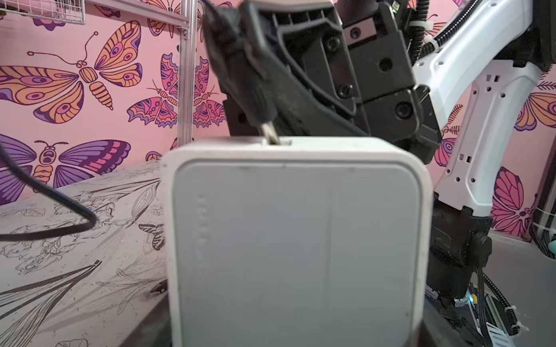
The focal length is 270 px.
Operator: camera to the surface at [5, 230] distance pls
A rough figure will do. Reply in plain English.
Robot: Close to 48 cm.
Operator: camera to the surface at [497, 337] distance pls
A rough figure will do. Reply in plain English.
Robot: Close to 38 cm.
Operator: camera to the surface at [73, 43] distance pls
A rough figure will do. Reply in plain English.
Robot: Close to 59 cm.
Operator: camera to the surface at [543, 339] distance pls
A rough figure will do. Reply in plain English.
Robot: Close to 39 cm.
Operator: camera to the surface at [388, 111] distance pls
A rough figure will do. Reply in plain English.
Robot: Close to 12 cm.
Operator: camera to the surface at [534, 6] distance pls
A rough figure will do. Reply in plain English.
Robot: Close to 27 cm.
